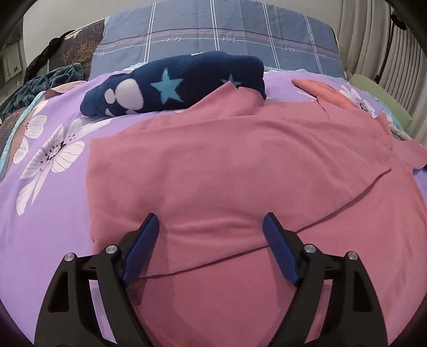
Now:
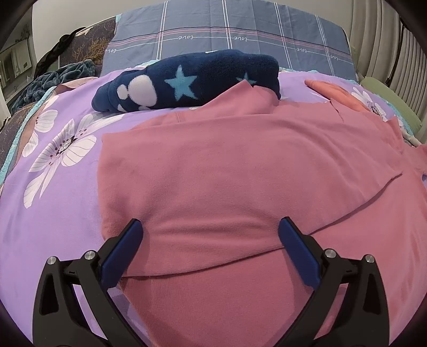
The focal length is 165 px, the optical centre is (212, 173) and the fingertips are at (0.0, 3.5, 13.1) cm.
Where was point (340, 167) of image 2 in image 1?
[326, 166]
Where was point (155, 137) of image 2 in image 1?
[141, 142]
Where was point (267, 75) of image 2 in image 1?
[252, 76]
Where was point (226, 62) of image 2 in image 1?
[211, 64]
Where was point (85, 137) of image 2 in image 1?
[74, 143]
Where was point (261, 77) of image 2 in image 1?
[246, 78]
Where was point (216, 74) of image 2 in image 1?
[202, 76]
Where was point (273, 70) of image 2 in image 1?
[258, 71]
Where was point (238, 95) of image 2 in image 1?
[222, 97]
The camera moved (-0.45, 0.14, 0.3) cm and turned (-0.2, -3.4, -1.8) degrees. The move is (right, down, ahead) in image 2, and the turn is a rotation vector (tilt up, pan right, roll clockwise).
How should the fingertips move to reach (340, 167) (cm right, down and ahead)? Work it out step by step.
In image 1: (326, 166)
Lens distortion: too large to triangulate
Depth ≈ 12.6 cm
Right of the camera ≈ 12.6 cm
Down from the camera ≈ -0.6 cm
Offset = (right, down, depth) − fingertips = (12.6, -0.6, 12.6) − (0.0, 3.5, 13.1) = (12.6, -4.1, -0.5) cm
Would the fingertips close on that exact spot? no
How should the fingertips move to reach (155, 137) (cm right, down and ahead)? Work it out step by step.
In image 1: (141, 142)
Lens distortion: small
Without the rotation = (141, 142) rotated by (0.2, 3.4, 1.8) degrees = (153, 140)
Parallax in y = 140 − 137 = 3 px, too small to triangulate
Depth ≈ 15.1 cm
Right of the camera ≈ -5.5 cm
Down from the camera ≈ -3.5 cm
Offset = (right, down, depth) − fingertips = (-5.5, -3.5, 15.1) − (0.0, 3.5, 13.1) = (-5.5, -7.0, 2.0) cm
Would the fingertips close on that exact spot? no
